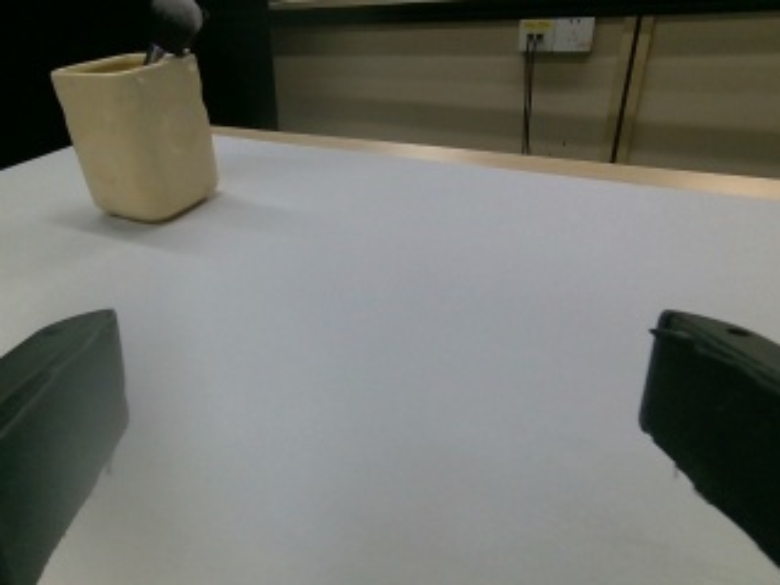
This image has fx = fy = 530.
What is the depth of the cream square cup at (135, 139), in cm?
38.7
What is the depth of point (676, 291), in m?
0.264
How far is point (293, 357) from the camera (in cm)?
24.8
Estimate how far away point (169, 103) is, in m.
0.368
